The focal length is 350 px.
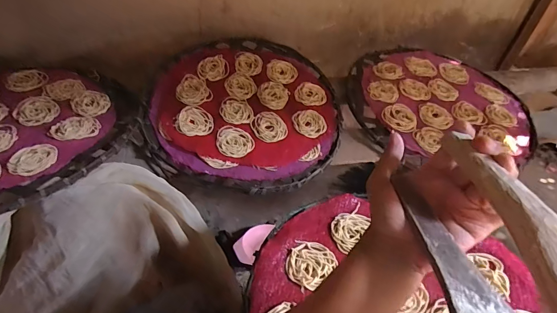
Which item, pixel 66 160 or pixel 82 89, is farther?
pixel 82 89

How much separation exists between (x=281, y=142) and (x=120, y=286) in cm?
35.6

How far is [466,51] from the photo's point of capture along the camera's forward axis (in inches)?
43.86

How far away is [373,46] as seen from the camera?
1048 millimetres

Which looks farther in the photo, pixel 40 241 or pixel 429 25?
pixel 429 25

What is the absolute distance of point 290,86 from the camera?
75.1 centimetres

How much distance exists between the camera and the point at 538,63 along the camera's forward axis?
1036mm

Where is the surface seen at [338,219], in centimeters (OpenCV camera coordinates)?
(8.3, 8.7, 49.0)

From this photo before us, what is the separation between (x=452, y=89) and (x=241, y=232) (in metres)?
0.62

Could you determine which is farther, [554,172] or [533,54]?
[554,172]

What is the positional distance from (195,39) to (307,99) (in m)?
0.41

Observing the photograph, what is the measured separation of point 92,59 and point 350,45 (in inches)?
30.06

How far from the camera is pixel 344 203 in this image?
1.688 ft

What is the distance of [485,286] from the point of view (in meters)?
0.28

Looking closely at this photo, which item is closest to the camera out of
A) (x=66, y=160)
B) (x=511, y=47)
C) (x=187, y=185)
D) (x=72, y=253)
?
(x=72, y=253)

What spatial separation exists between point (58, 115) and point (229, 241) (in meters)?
0.48

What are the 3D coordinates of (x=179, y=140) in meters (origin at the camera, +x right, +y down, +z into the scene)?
(-0.180, -0.029, 0.620)

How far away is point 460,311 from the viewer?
0.26 metres

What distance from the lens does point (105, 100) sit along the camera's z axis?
0.64 m

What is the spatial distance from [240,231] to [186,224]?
0.37m

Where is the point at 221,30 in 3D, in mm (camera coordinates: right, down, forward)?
(-154, -338, 917)

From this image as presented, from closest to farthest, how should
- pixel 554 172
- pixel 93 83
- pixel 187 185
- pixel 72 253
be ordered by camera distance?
pixel 72 253
pixel 93 83
pixel 187 185
pixel 554 172

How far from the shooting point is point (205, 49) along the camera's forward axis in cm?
78.0
